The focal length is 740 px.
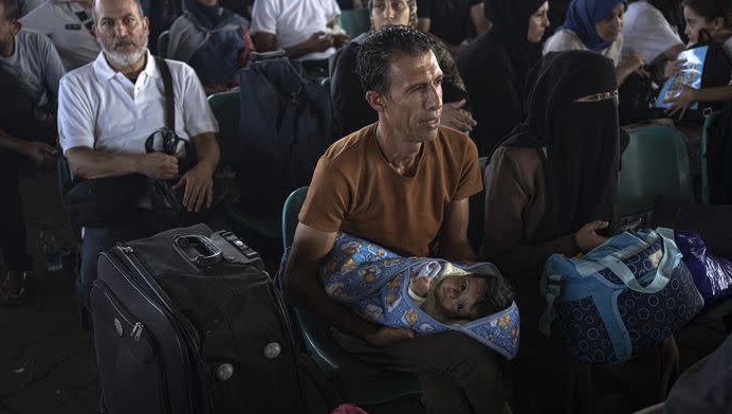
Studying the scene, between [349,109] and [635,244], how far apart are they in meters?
1.43

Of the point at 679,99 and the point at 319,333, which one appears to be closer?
the point at 319,333

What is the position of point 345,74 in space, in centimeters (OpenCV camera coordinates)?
(-9, -56, 313)

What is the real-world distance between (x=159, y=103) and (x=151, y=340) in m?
1.57

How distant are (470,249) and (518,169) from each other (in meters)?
0.29

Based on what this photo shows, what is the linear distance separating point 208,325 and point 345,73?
5.55 ft

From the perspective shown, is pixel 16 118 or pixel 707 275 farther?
pixel 16 118

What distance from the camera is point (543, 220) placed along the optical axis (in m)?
2.32

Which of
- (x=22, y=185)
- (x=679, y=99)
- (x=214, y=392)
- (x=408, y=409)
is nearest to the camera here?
(x=214, y=392)

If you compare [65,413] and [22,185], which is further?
[22,185]

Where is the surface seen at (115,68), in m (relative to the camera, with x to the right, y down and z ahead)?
(-1.00, -0.55, 2.99)

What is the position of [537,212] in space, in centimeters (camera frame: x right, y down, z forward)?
(54, 2, 229)

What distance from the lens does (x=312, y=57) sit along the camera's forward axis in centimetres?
479

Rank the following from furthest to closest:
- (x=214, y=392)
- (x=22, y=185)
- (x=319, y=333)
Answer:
(x=22, y=185)
(x=319, y=333)
(x=214, y=392)

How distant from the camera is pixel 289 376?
5.89 ft

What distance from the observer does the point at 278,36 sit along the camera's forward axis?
487cm

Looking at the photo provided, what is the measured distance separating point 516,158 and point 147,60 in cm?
164

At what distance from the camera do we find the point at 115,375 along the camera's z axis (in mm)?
1883

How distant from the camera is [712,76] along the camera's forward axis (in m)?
3.54

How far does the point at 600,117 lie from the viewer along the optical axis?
2.28 metres

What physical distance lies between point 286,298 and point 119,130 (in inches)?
50.1

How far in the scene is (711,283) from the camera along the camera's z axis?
87.3 inches

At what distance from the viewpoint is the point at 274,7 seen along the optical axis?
4.80 m
